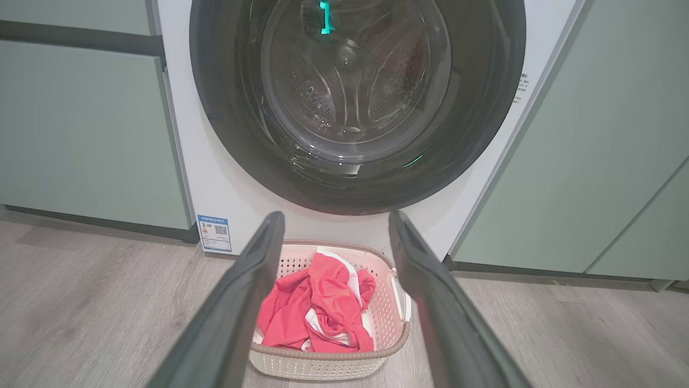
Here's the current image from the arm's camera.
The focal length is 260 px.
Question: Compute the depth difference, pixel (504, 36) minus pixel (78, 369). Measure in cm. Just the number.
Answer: -8.7

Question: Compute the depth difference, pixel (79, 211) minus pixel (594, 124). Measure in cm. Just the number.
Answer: 13.0

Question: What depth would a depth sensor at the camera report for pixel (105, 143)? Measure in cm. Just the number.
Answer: 51.0

